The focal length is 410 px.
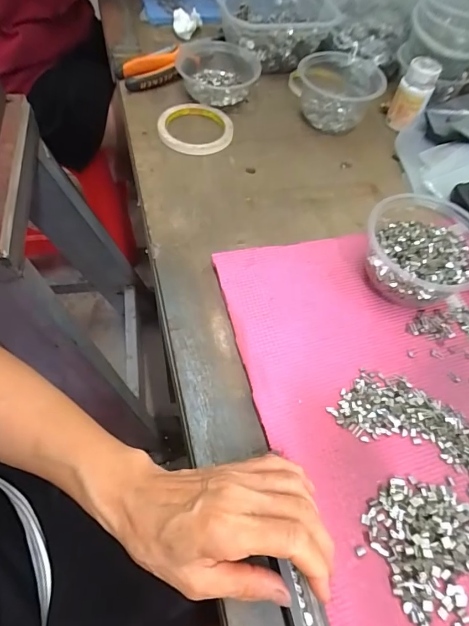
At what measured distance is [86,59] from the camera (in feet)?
2.689

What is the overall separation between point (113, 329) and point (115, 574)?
0.731m

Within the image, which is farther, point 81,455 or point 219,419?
point 219,419

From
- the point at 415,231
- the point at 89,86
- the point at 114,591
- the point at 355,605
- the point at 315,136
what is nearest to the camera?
the point at 355,605

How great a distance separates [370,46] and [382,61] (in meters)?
0.029

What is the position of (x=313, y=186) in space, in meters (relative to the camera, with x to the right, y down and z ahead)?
(0.099, -0.158, 0.512)

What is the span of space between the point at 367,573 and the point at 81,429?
0.227 meters

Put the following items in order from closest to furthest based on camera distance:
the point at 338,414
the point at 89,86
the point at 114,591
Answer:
the point at 338,414
the point at 114,591
the point at 89,86

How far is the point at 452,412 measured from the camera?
347mm

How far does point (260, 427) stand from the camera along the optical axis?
341 millimetres

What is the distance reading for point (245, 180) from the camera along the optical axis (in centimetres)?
50.7

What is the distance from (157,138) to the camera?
0.532 meters

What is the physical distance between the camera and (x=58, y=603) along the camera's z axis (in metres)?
0.480

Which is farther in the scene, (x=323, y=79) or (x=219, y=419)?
(x=323, y=79)

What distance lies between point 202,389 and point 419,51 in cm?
54.8

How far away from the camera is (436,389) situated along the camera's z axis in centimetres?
36.3

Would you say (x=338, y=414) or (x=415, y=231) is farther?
(x=415, y=231)

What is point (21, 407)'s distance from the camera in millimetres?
301

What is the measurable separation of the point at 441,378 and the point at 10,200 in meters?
0.534

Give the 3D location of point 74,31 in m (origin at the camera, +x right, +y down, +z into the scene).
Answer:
(-0.296, -0.521, 0.761)

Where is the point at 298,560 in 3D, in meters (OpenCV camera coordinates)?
(0.036, 0.139, 0.230)

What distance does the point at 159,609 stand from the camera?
1.620 feet

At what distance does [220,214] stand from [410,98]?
31.3 centimetres
